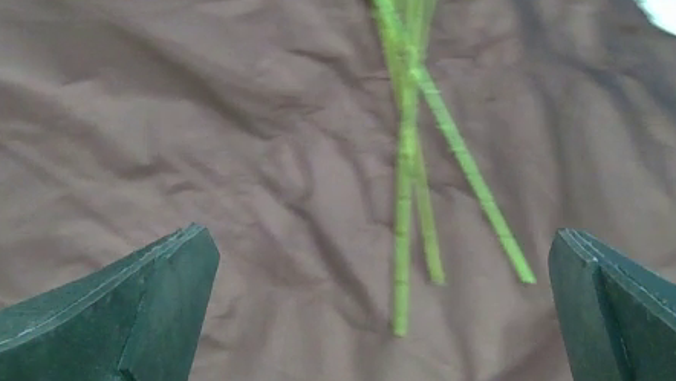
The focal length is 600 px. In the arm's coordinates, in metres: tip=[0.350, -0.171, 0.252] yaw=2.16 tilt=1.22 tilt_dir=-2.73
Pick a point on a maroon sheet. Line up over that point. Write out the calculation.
Maroon sheet: at (169, 68)
Going straight down, the gripper lands at: (222, 309)
Error right in the image ≈ -0.047 m
Error up in the image ≈ 0.142 m
Image right, in the arm's axes = (cos(yaw), sin(yaw)) = (cos(2.16), sin(2.16)) = (-0.556, 0.831)
Image up, in the arm's axes = (-sin(yaw), cos(yaw)) = (-0.831, -0.556)
Move = error right · image right + error up · image up = -0.047 · (-0.556, 0.831) + 0.142 · (-0.831, -0.556) = (-0.092, -0.118) m
Target = tip + move = (0.350, -0.171) + (-0.092, -0.118) = (0.258, -0.289) m
Distance to move = √((-0.092)² + (-0.118)²) = 0.150 m
Lined up before the move (within 0.02 m)? 0.150 ≥ 0.02, so no
